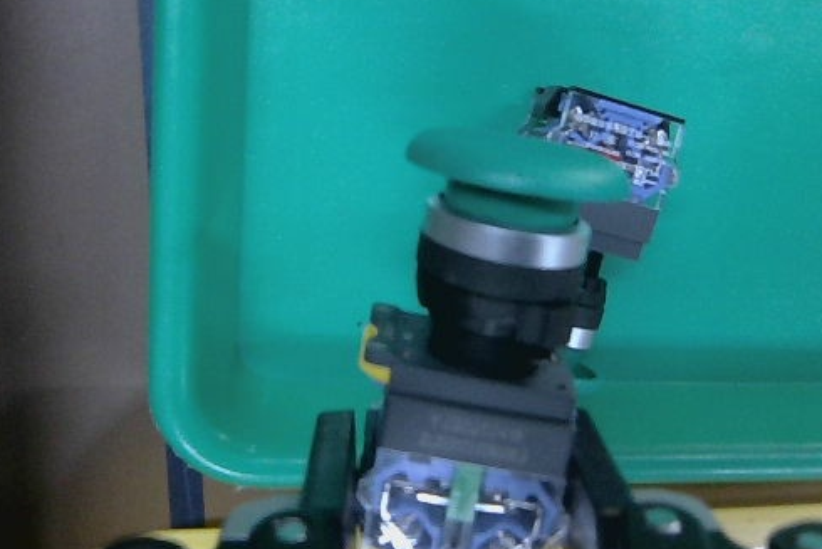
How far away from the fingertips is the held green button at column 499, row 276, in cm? Approximately 5.2 cm
